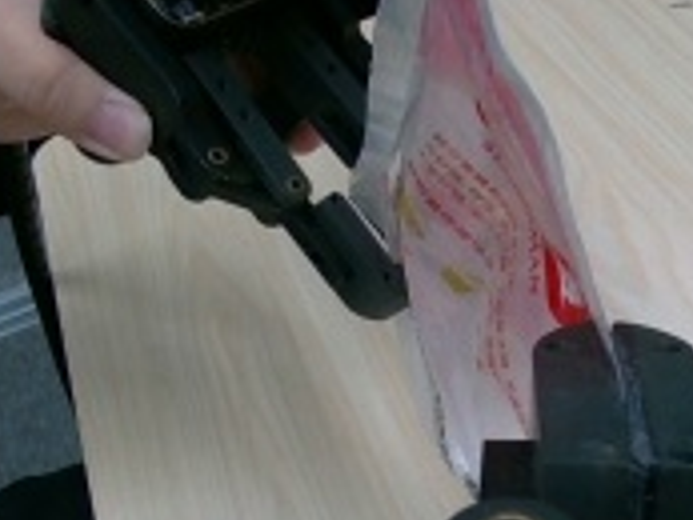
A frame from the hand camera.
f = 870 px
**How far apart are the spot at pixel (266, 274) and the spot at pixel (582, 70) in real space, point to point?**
It's about 0.208 metres.

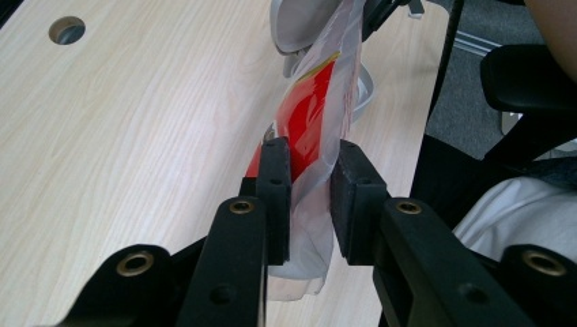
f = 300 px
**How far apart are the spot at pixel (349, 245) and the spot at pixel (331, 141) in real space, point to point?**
It's about 0.036 metres.

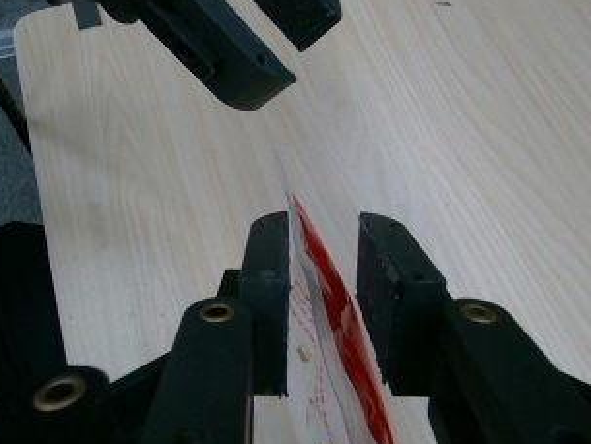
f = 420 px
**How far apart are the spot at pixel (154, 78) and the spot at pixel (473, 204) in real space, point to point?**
It's about 0.275 metres.

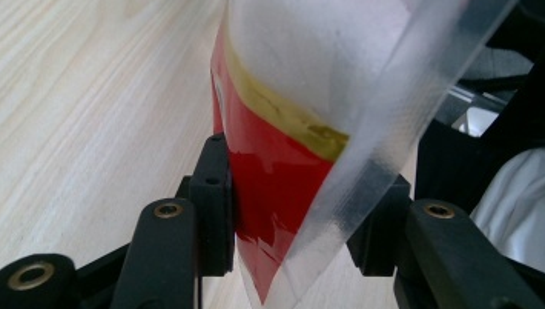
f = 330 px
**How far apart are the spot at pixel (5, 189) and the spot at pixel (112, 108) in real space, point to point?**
It's about 0.074 metres.

